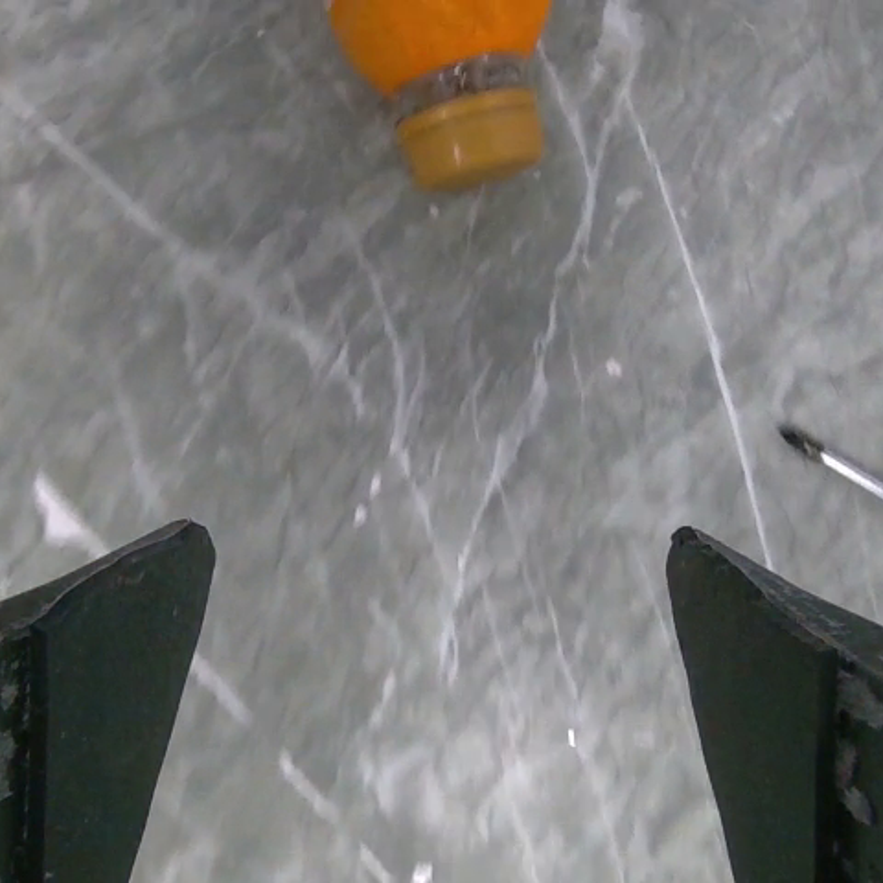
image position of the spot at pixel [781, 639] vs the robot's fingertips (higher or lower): lower
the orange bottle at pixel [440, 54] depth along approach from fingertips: 5.0 inches
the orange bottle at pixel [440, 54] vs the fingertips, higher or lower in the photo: higher
